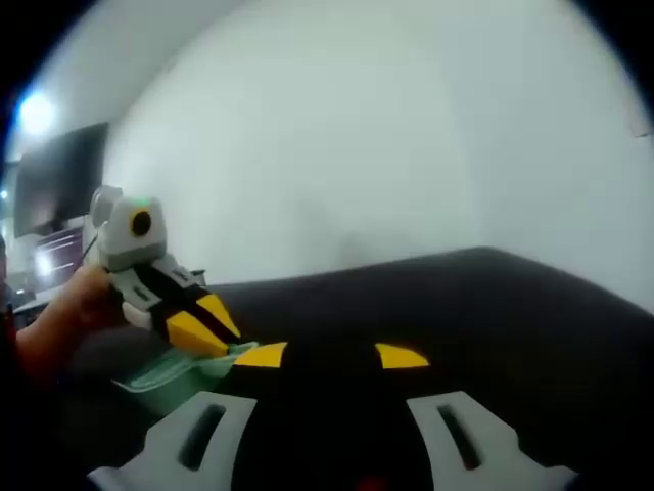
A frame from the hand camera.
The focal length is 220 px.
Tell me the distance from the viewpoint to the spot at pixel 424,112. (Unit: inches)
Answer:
19.7 inches from the camera.
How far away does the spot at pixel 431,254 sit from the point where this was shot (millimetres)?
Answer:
562 millimetres or so.
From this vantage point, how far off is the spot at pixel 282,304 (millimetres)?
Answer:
Looks like 386 millimetres.
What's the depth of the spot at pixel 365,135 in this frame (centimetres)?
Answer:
It's 56.6 centimetres away.
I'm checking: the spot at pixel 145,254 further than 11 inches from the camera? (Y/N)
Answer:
N
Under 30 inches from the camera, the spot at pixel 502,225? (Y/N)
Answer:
Y
